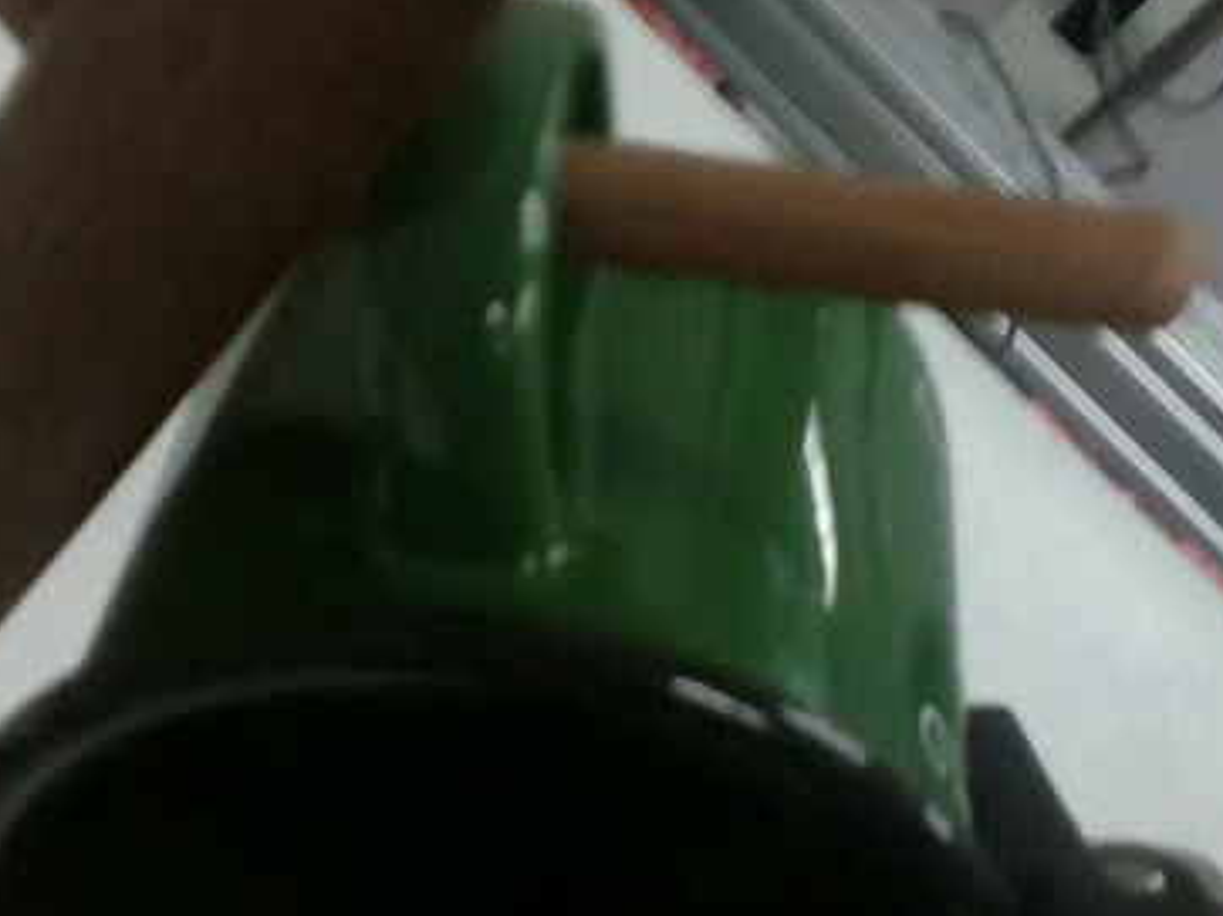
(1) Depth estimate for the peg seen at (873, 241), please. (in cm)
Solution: 13.6 centimetres
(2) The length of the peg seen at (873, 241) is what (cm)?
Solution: 4.2 centimetres
